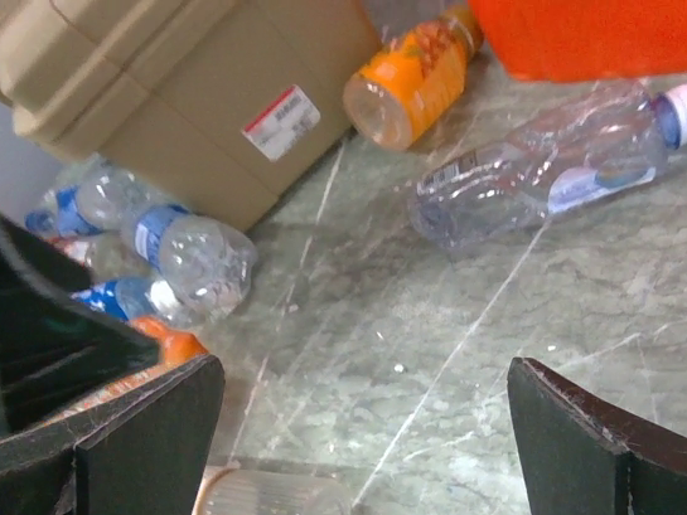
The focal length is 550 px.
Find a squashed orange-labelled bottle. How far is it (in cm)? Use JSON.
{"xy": [409, 84], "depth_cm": 37.1}
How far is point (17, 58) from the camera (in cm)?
31.6
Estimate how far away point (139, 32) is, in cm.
32.3
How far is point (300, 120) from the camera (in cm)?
43.2
